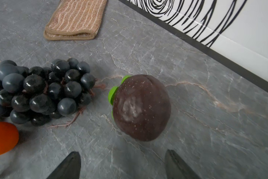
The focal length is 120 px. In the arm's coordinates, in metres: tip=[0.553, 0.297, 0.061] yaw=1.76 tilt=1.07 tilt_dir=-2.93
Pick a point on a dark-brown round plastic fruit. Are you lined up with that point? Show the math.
Dark-brown round plastic fruit: pixel (141, 108)
Where the gripper would land if it went straight down: (122, 162)
Error right in the picture: about 0.018 m
Error up in the picture: about 0.032 m
Picture right, in the arm's axes = (cos(yaw), sin(yaw)) = (cos(1.76), sin(1.76)) = (-0.188, 0.982)
Picture up, in the arm's axes = (-sin(yaw), cos(yaw)) = (-0.982, -0.188)
Move = error right * picture right + error up * picture up = 0.018 * (-0.188, 0.982) + 0.032 * (-0.982, -0.188) = (-0.035, 0.012) m
Goal = tip + move = (0.553, 0.297) + (-0.035, 0.012) = (0.518, 0.309) m
Length of the move = sqrt((-0.035)^2 + 0.012^2) = 0.037 m
Lined up (within 0.02 m)? 0.037 >= 0.02, so no
